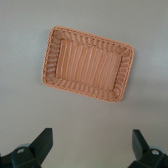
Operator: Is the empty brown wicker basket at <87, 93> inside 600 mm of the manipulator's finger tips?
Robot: Yes
